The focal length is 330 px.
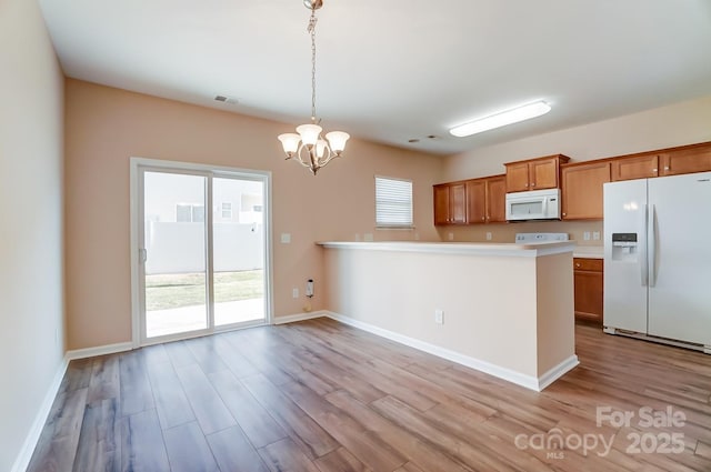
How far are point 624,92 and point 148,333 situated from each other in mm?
5908

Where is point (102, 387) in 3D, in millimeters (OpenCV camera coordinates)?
(-2035, 1216, 2646)

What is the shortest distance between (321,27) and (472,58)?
4.49 feet

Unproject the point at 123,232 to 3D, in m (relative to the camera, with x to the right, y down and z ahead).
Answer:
(-2.47, -0.04, 3.50)

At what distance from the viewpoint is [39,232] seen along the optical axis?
7.54ft

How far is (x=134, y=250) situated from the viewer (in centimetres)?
354

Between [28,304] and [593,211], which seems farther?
[593,211]

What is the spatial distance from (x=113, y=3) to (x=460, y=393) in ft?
12.0

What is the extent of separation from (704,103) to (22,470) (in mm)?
6732

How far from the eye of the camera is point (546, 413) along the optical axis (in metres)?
2.17

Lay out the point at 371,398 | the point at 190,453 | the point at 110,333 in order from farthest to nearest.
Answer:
the point at 110,333
the point at 371,398
the point at 190,453

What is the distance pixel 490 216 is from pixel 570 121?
1.80 meters

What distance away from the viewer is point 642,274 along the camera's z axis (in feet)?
11.9

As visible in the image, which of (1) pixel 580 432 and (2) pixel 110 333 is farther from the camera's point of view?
(2) pixel 110 333

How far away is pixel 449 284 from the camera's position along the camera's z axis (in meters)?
3.10

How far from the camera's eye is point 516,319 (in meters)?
2.63

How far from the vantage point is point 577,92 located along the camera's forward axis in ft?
11.9

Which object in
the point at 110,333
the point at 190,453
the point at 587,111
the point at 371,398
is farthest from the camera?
the point at 587,111

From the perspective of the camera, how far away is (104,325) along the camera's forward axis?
11.1 ft

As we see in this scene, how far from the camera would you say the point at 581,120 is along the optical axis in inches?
179

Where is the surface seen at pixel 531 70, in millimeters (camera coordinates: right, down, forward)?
(1676, -1575, 3129)

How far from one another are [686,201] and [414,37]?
127 inches

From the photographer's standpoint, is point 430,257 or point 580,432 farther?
point 430,257
